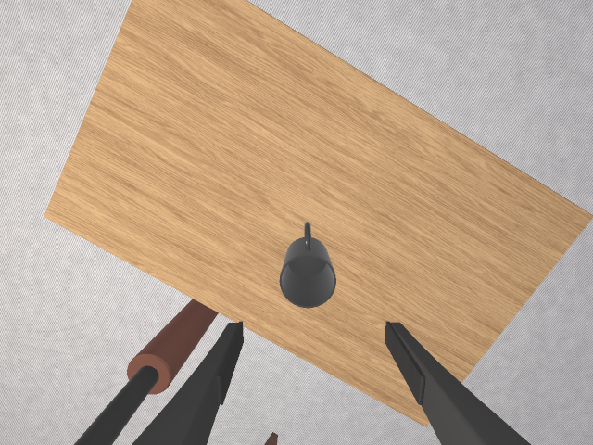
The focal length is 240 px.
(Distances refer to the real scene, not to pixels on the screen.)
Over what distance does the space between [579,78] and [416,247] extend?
1.60 m

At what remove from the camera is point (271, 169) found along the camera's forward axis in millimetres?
425

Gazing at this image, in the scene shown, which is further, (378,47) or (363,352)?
(378,47)

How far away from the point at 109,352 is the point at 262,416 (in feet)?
3.44

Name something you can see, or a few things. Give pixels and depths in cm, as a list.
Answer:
- mug (308, 272): 44.6 cm

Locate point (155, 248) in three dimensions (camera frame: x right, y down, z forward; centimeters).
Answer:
(-26.7, 5.0, 45.4)

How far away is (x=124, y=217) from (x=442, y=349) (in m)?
0.65

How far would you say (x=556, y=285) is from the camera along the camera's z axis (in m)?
1.35

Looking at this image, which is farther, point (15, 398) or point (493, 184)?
point (15, 398)

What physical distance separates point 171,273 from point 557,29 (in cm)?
195.5

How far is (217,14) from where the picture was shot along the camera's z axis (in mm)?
391

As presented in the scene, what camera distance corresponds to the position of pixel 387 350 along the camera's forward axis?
1.536 feet

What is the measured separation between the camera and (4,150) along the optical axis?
4.406 ft

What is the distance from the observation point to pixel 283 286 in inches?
13.54

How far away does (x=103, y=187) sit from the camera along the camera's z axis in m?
0.44

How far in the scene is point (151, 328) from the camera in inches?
58.05

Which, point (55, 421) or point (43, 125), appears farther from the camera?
point (55, 421)

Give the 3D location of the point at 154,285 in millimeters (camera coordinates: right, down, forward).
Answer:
(-848, 373, 1431)
